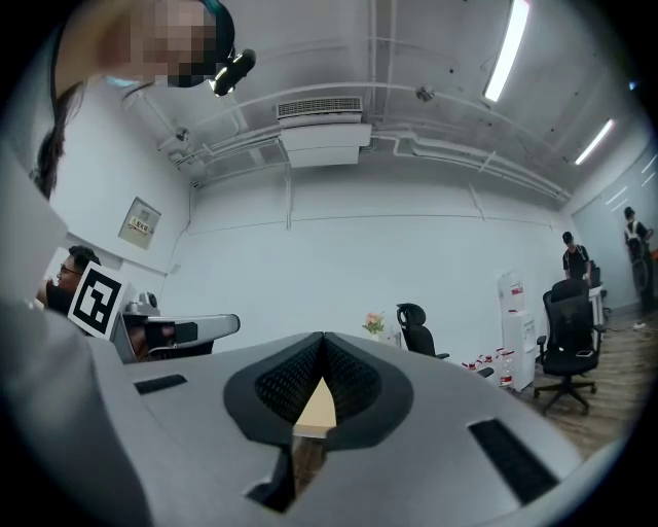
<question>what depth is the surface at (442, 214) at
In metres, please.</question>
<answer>1.65 m</answer>
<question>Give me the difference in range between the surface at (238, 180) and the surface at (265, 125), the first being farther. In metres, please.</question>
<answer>0.52 m</answer>
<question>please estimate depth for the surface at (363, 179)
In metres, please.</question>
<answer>1.92 m</answer>
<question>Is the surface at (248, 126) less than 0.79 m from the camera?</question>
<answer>no</answer>
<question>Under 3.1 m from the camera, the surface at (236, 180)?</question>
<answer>yes</answer>
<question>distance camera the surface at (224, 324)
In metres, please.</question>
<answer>0.15 m</answer>
